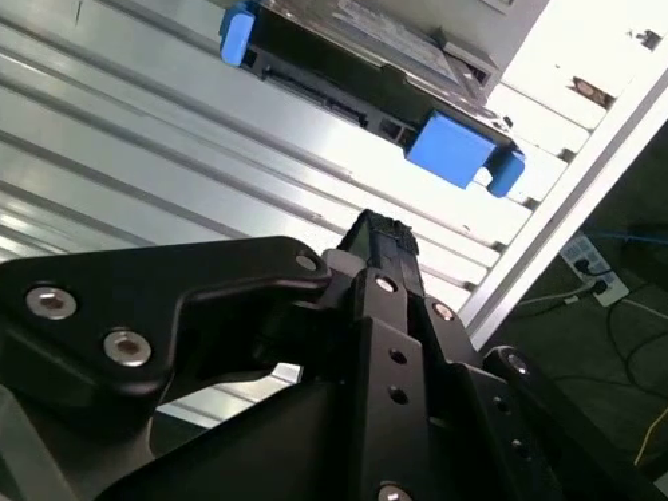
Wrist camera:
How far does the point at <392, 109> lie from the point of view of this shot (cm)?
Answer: Roughly 19.0 centimeters.
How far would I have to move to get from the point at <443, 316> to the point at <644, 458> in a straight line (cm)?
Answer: 195.0 centimeters or so.
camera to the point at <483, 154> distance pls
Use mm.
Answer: Depth: 192 millimeters.
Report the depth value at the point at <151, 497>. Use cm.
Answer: About 6.0 centimeters from the camera.
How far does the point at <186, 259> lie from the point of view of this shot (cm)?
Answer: Somewhere near 9.8 centimeters.
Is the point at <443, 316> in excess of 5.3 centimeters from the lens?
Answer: yep
